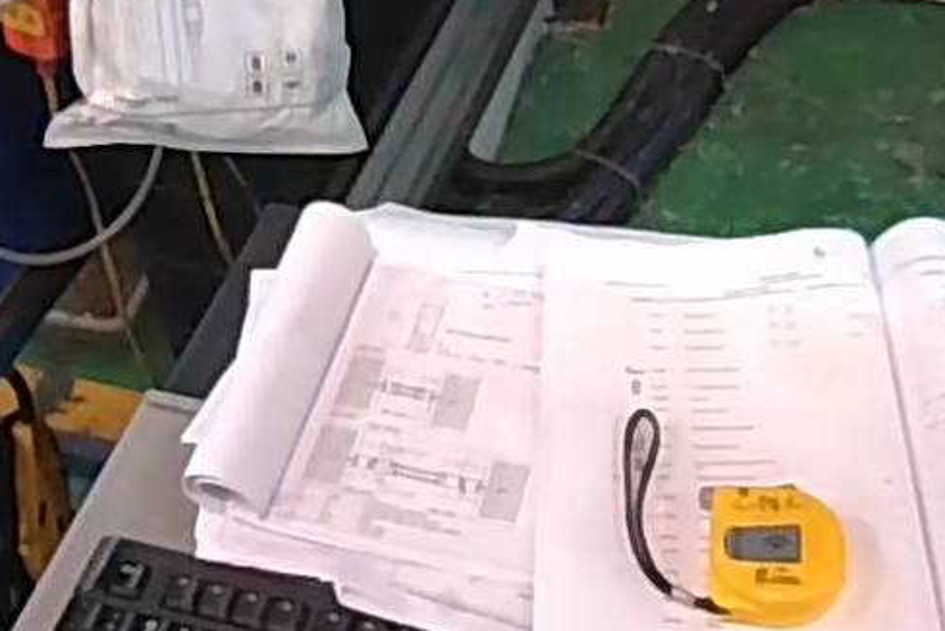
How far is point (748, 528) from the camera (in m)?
0.669
